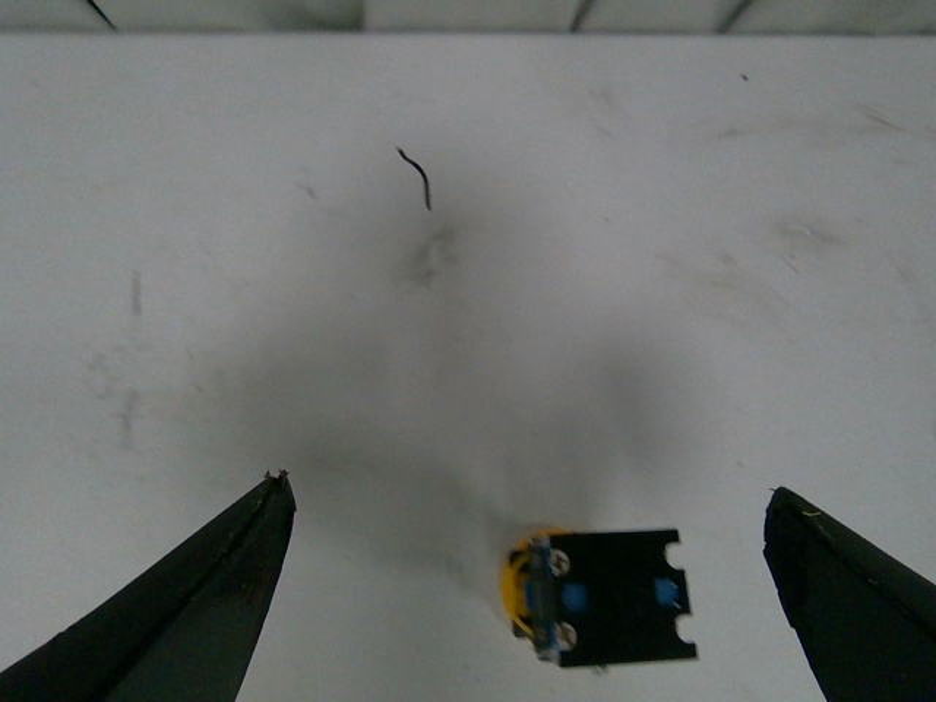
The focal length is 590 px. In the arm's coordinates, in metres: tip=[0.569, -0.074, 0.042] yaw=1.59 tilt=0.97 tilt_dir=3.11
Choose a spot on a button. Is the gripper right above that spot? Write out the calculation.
Button: at (576, 597)
Spot straight below the gripper: (462, 558)
Gap right in the picture ≈ 0.020 m
Gap up in the picture ≈ -0.016 m
Picture right, in the arm's axes = (cos(yaw), sin(yaw)) = (cos(1.59), sin(1.59)) = (-0.019, 1.000)
Picture up, in the arm's axes = (-sin(yaw), cos(yaw)) = (-1.000, -0.019)
Move = gap right × picture right + gap up × picture up = 0.020 × (-0.019, 1.000) + (-0.016) × (-1.000, -0.019) = (0.016, 0.020) m
Goal = tip + move = (0.569, -0.074) + (0.016, 0.020) = (0.585, -0.054) m
Distance to move = √(0.016² + 0.020²) = 0.026 m
Lined up (within 0.02 m)? 0.026 ≥ 0.02, so no
